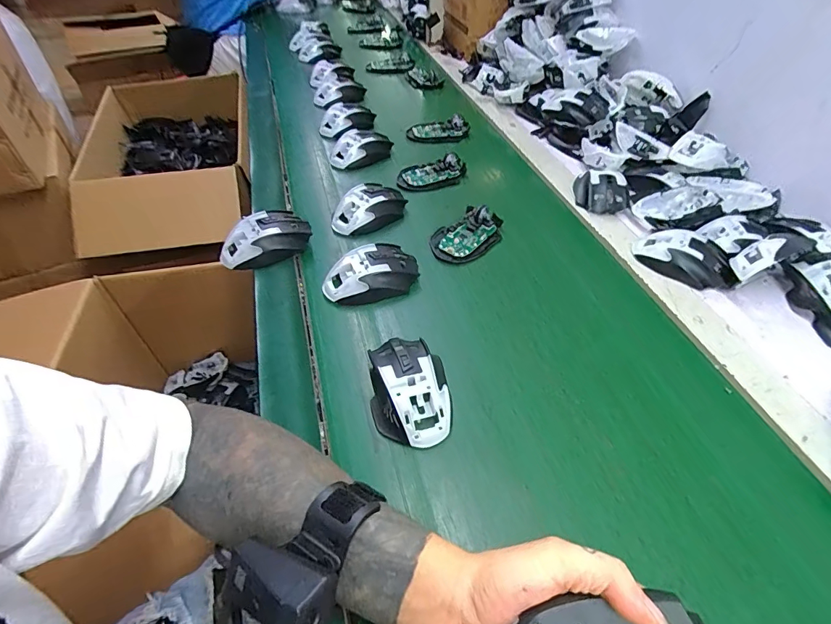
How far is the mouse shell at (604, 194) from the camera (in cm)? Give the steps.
Endpoints: (572, 191), (628, 191)
Physical size: about 8.4 cm
Size in the image = 628 - 572 = 56 px
Focal length: about 430 px
Depth = focal length * physical size / size in the image = 430 * 8.4 / 56 = 64.5 cm
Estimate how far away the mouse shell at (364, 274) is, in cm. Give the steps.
Endpoints: (321, 287), (416, 261)
Physical size: about 11.8 cm
Size in the image = sqrt((416 - 321)^2 + (287 - 261)^2) = 98 px
Depth = focal length * physical size / size in the image = 430 * 11.8 / 98 = 51.8 cm
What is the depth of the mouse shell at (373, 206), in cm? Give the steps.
Endpoints: (330, 225), (407, 200)
Physical size: about 11.4 cm
Size in the image = sqrt((407 - 330)^2 + (225 - 200)^2) = 81 px
Depth = focal length * physical size / size in the image = 430 * 11.4 / 81 = 60.5 cm
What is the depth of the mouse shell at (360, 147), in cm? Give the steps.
Endpoints: (329, 159), (392, 143)
Physical size: about 11.3 cm
Size in the image = sqrt((392 - 329)^2 + (159 - 143)^2) = 65 px
Depth = focal length * physical size / size in the image = 430 * 11.3 / 65 = 74.8 cm
